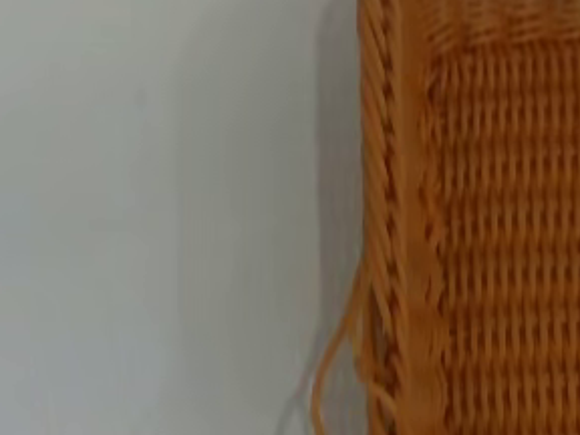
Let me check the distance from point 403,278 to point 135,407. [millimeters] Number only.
135
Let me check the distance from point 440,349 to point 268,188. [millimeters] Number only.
103
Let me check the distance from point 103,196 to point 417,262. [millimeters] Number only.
140
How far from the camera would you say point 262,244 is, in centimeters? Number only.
51.6
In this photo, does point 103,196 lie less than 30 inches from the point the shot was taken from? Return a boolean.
true
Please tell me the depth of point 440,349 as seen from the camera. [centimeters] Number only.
48.4
